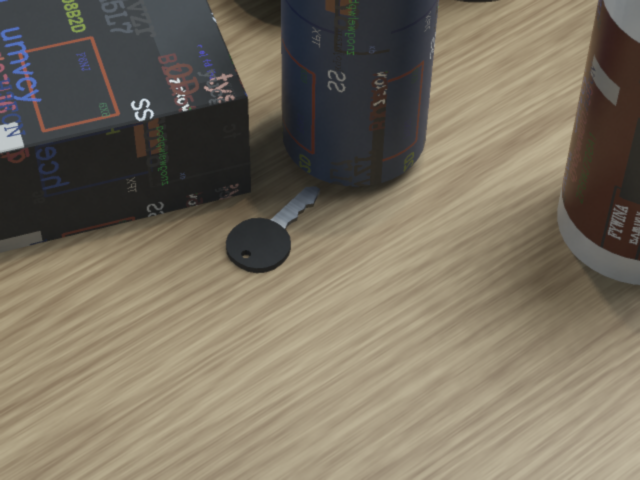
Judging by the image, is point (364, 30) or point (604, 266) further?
point (604, 266)

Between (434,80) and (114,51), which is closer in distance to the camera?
(114,51)

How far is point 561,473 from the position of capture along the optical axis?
1.883 feet

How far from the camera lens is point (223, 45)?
2.067ft

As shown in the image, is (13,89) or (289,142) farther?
(289,142)

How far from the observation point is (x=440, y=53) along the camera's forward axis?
711 mm

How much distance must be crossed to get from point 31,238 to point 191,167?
0.229ft

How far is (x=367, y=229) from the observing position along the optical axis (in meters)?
0.645

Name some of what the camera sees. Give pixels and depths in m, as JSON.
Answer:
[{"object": "key", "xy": [267, 236], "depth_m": 0.638}]

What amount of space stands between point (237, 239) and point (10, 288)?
91 mm

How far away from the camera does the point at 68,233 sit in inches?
25.15

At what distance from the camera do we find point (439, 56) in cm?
71.0

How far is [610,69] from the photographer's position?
0.560m

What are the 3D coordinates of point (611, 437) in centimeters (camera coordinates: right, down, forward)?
(10.7, 7.3, 58.4)

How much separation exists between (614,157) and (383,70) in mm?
93

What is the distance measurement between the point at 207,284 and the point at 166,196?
0.042 m

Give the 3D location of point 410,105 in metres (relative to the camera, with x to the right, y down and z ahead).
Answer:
(0.036, -0.053, 0.627)

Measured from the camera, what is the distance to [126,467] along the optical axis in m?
0.573
